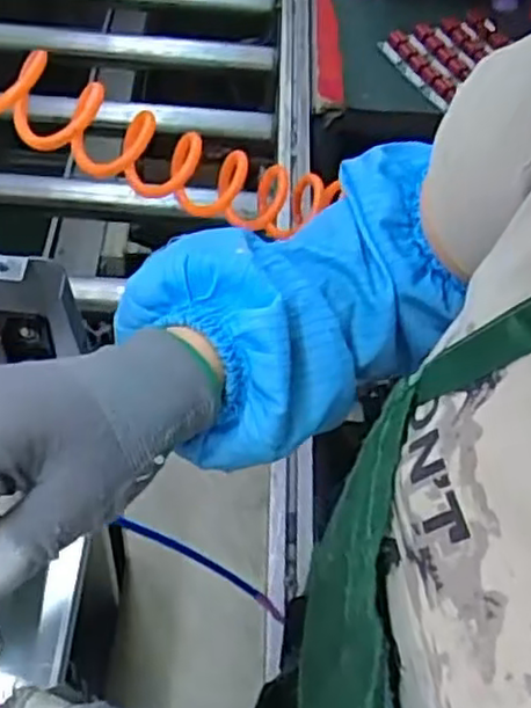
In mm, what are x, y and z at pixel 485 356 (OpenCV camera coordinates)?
(73, 0, 270)

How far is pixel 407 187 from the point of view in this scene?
400mm

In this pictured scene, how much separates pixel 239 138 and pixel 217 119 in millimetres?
37

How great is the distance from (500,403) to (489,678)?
0.267ft

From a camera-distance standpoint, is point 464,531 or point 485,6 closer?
point 464,531

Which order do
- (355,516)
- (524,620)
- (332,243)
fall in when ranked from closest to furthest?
1. (524,620)
2. (355,516)
3. (332,243)

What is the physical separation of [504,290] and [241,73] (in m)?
0.947

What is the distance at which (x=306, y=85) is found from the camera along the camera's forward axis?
1061 mm

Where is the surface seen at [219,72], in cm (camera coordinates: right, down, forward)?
(-6.6, -40.9, 112.6)

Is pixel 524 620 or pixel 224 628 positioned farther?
pixel 224 628

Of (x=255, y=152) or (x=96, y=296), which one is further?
(x=255, y=152)

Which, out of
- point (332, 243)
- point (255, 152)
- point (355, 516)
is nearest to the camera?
point (355, 516)

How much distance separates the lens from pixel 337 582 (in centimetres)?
32.4

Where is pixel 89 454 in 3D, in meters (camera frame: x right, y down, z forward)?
(-0.062, 0.035, 0.287)

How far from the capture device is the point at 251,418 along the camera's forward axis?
345mm

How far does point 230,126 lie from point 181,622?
611 mm

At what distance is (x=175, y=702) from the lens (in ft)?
2.105

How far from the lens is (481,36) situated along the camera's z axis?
106.0 centimetres

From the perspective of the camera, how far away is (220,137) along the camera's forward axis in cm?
100.4

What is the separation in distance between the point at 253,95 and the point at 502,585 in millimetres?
1036

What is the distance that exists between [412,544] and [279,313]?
0.109m

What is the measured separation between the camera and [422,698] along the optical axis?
26.2 cm

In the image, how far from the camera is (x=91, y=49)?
1.084 m
